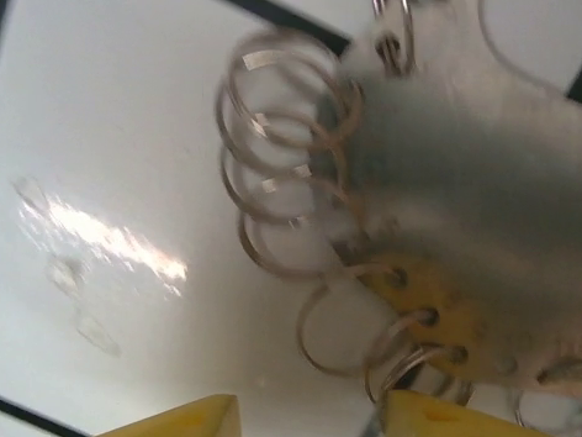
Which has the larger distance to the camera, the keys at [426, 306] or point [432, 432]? The keys at [426, 306]
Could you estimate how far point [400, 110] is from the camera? About 8.8cm
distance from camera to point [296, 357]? About 10.1cm
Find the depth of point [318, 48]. About 8.7cm
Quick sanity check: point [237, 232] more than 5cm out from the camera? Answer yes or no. Yes
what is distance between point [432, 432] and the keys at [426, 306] About 3.0cm
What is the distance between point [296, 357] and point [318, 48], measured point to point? About 6.1cm
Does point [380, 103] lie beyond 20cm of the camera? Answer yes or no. No
